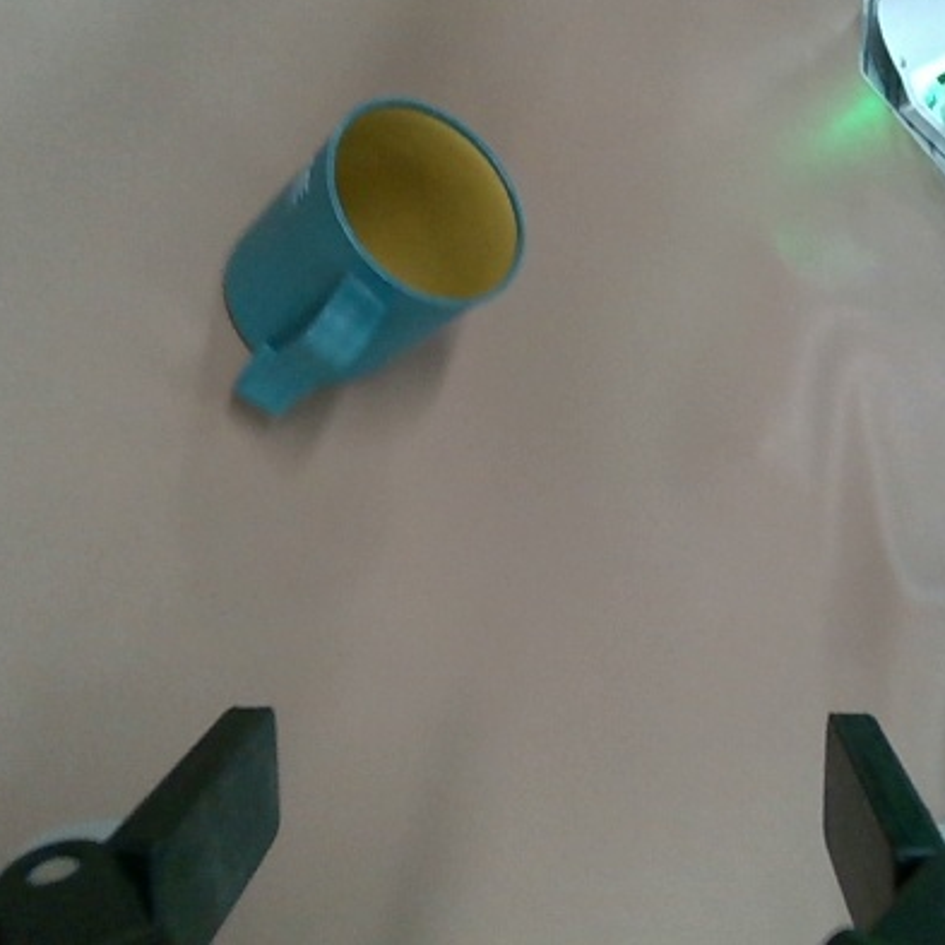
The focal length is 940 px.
Need depth of the cup from the camera. Round it.

Around 38 centimeters.

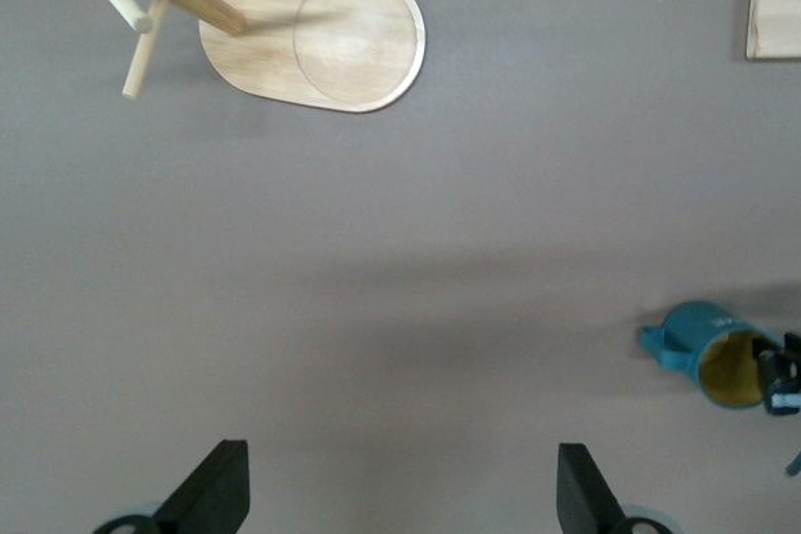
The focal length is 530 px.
Need depth of the dark teal cup from the camera. Round it.

Around 48 centimeters.

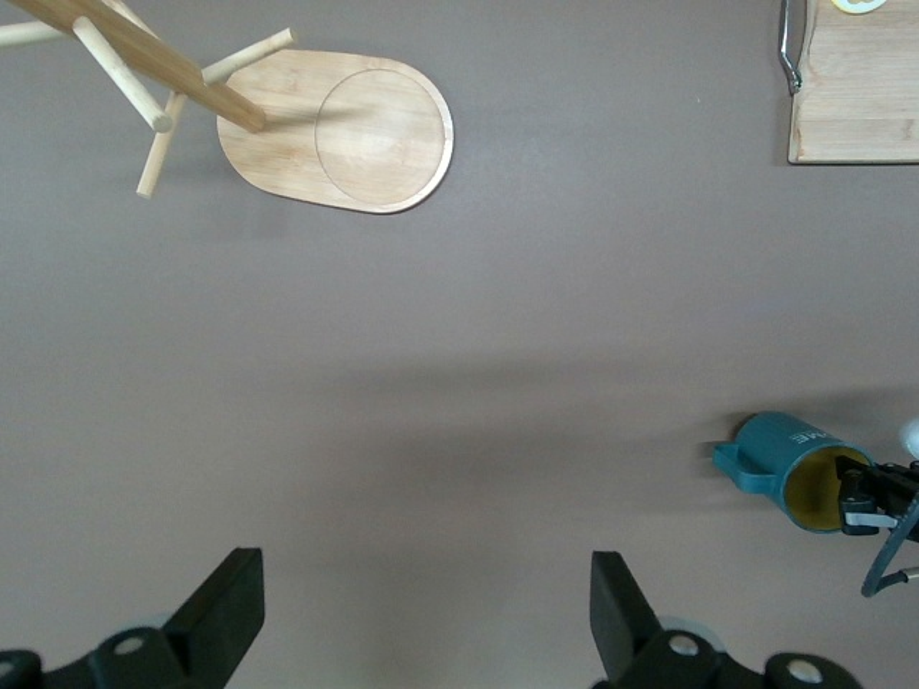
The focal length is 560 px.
Need depth of the dark teal cup from the camera. Round it.

Around 47 centimeters.

